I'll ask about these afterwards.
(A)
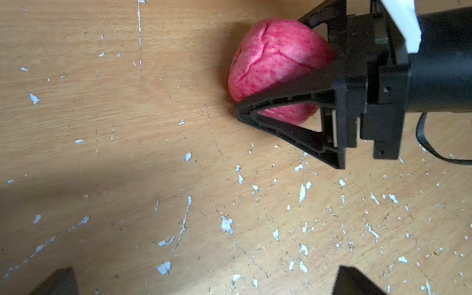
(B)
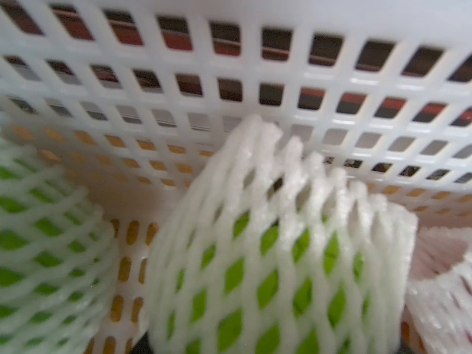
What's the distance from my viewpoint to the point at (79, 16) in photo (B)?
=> 5.4cm.
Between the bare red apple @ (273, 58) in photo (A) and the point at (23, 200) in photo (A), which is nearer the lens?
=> The point at (23, 200) in photo (A).
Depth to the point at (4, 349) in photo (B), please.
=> 6.9cm.
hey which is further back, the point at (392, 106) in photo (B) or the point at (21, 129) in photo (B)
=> The point at (21, 129) in photo (B).
